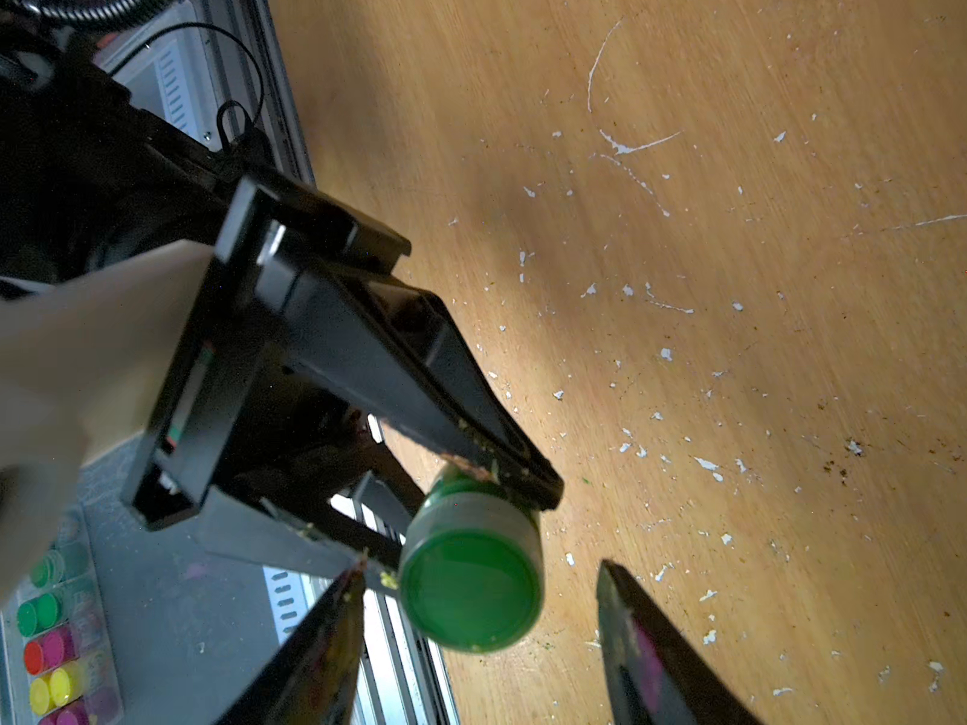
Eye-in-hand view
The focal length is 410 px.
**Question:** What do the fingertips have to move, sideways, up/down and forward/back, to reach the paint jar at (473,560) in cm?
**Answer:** 0.0 right, 1.2 up, 0.2 back

